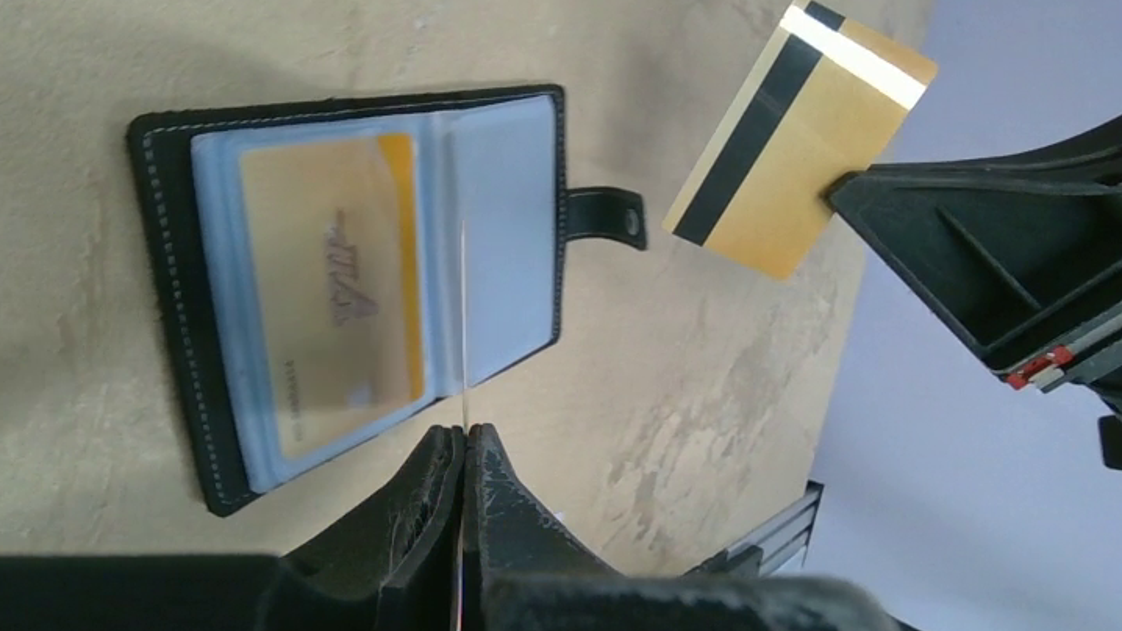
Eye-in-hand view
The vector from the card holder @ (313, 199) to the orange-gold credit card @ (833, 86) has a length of 166 millimetres.
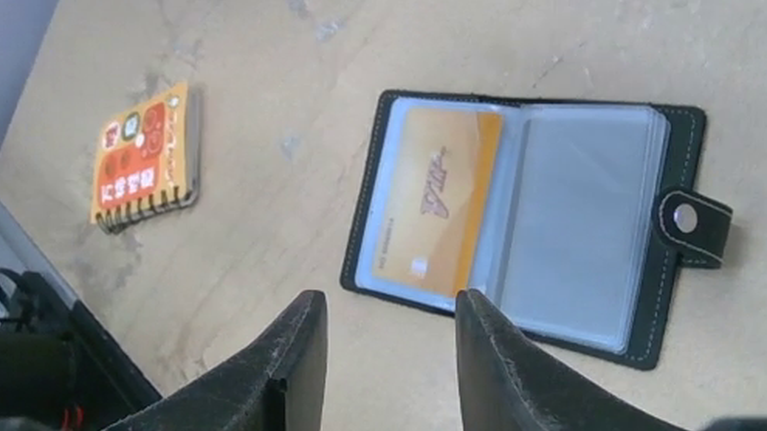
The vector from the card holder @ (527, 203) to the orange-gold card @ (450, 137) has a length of 53 millimetres.
